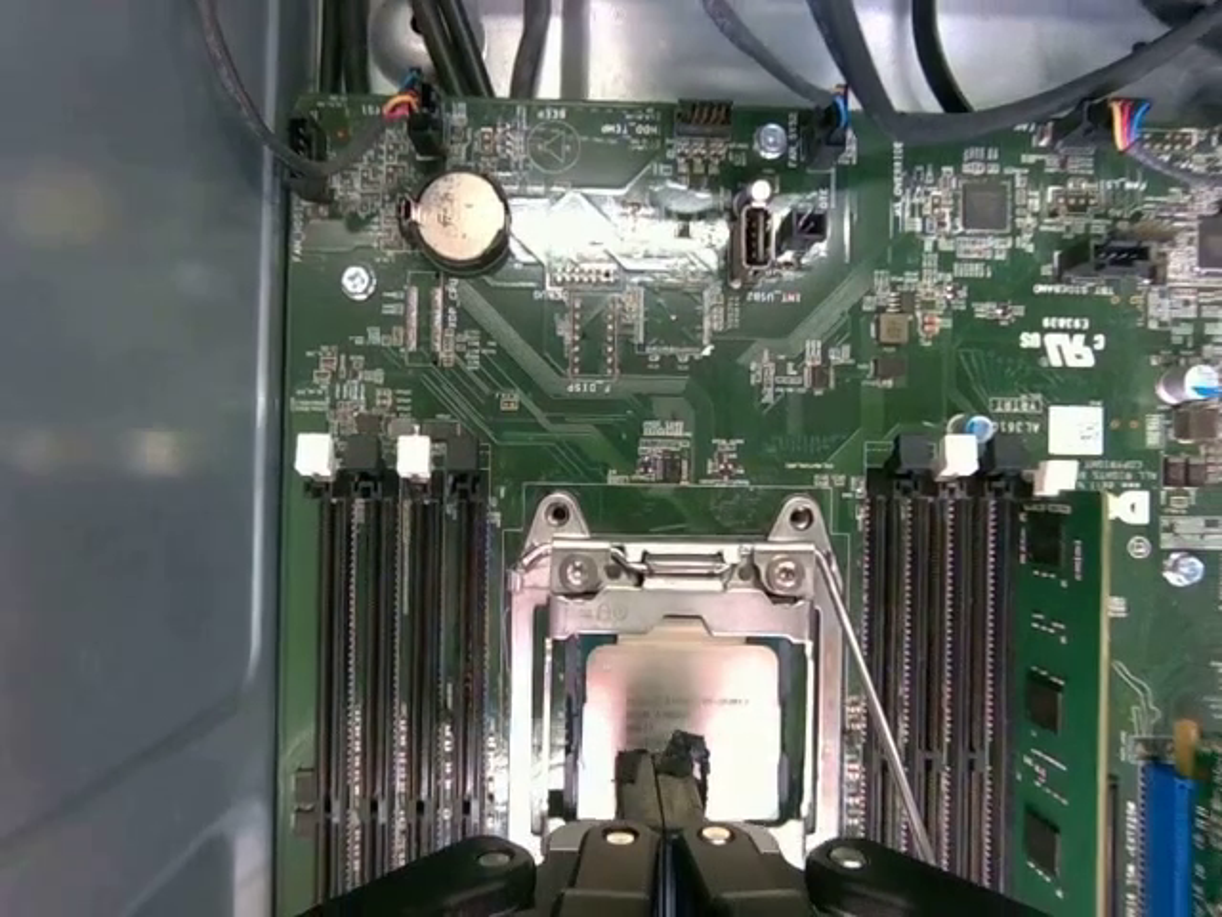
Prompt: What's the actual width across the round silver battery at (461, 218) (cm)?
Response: 2.4

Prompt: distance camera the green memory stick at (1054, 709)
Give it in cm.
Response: 15.6

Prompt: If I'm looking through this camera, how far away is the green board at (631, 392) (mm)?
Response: 175

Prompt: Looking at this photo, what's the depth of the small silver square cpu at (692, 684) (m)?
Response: 0.167

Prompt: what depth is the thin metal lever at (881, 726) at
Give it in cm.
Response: 17.4

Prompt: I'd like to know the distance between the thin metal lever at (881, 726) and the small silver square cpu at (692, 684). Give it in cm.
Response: 4.7

